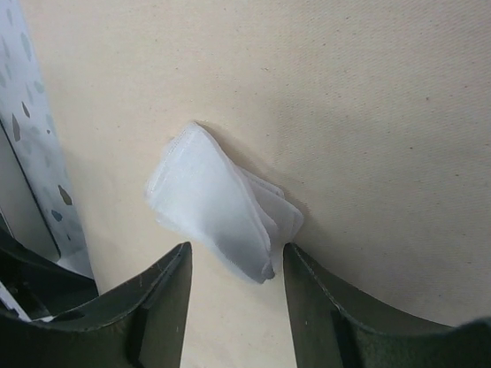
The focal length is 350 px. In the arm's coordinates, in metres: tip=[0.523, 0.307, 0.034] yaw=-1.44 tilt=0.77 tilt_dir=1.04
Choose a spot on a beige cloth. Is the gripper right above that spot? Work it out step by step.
Beige cloth: pixel (370, 103)
Where the gripper would land: (237, 251)
Offset right in the picture ≈ 0.044 m
Offset up in the picture ≈ 0.064 m
Picture right, in the arm's axes = (cos(yaw), sin(yaw)) = (cos(-1.44), sin(-1.44)) = (0.130, -0.991)
Picture up, in the arm's axes = (-sin(yaw), cos(yaw)) = (0.991, 0.130)
Move = offset right · picture right + offset up · picture up = 0.044 · (0.130, -0.991) + 0.064 · (0.991, 0.130) = (0.069, -0.035) m
New position = tip + move = (0.523, 0.307) + (0.069, -0.035) = (0.592, 0.272) m
Length of the move = √(0.069² + (-0.035)²) = 0.077 m
Lined up (within 0.02 m)? 0.077 ≥ 0.02, so no
